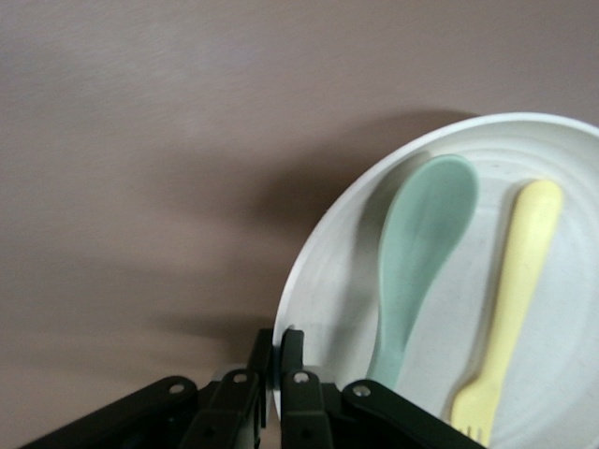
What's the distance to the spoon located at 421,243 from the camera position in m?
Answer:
0.163 metres.
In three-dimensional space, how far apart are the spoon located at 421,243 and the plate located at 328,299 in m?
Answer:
0.049 metres.
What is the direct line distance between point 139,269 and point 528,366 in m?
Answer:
0.207 metres.
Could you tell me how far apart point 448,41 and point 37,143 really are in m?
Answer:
0.176 metres.
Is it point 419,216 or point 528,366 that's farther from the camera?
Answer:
Point 528,366.
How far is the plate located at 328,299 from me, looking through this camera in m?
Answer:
0.167 metres.
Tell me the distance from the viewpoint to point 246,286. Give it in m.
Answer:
0.170 metres.
